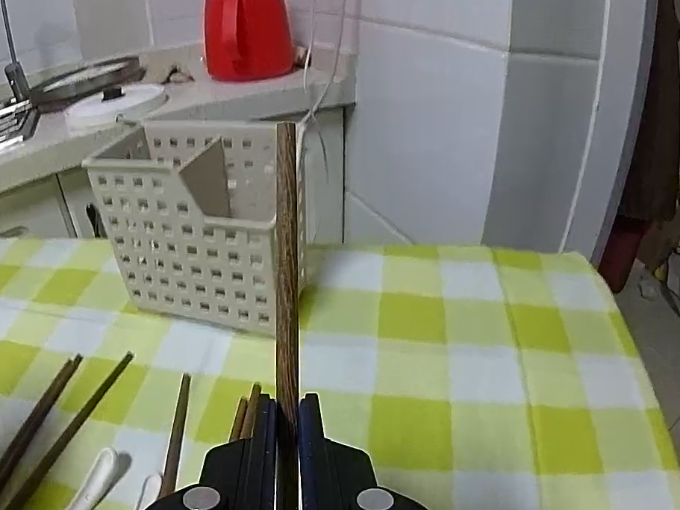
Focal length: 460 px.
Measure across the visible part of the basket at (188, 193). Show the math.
Real size ≈ 16.1 cm
Opposite edges: (180, 121), (181, 316)
Size in the image = √((181 − 180)² + (316 − 121)²) = 195 px
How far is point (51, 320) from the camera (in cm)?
39.7
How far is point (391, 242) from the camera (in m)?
0.706
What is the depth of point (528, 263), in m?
0.419
